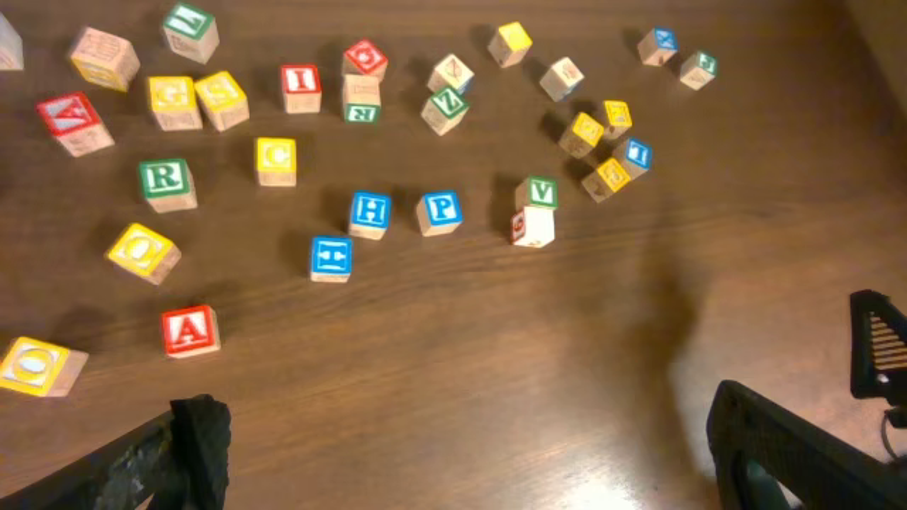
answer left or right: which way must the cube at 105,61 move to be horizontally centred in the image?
Right
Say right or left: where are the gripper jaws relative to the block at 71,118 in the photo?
Right
